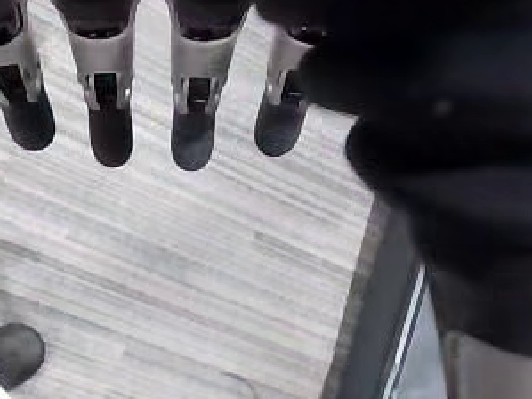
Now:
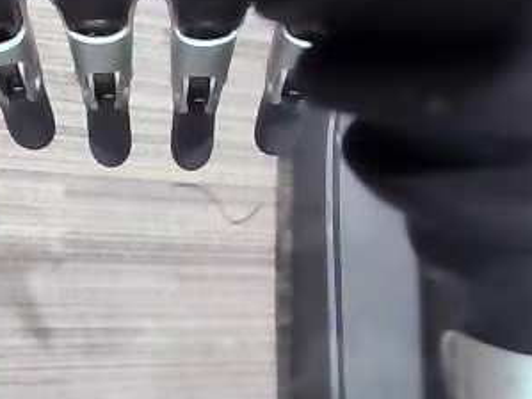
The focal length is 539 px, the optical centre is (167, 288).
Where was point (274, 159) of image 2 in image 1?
[324, 372]
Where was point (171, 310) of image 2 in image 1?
out of view
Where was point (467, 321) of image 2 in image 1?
on the gripper
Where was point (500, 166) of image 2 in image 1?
on the gripper
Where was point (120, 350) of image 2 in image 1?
out of view
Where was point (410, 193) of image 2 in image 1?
on the gripper
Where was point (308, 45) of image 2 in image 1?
on the gripper
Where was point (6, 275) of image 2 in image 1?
out of view
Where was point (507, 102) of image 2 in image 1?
on the gripper
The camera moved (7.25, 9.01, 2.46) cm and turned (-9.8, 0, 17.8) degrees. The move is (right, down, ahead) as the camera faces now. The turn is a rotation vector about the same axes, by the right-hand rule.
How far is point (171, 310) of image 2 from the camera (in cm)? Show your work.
In image 1: out of view, so can't triangulate
Estimated depth ~ 64.0 cm
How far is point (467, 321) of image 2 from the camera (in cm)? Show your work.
In image 1: it moves with the camera, so can't triangulate
Estimated depth ~ 8.6 cm
